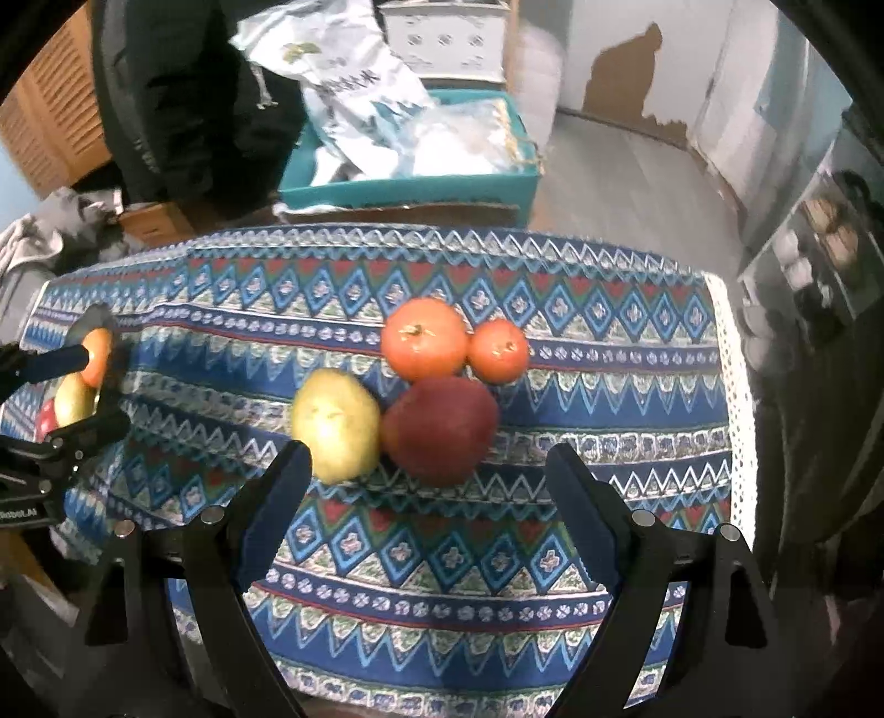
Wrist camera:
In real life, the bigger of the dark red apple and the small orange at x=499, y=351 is the dark red apple.
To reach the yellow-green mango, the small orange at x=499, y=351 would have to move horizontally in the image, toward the left.
